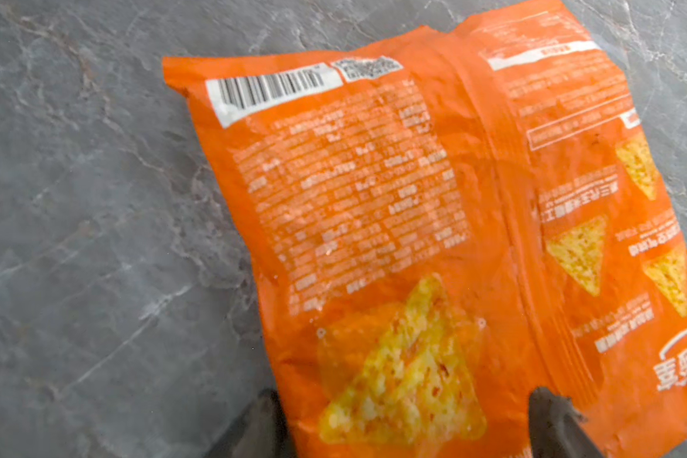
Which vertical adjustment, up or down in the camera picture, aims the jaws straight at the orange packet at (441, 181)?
up
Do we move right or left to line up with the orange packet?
right
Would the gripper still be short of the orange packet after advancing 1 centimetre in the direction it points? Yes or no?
yes
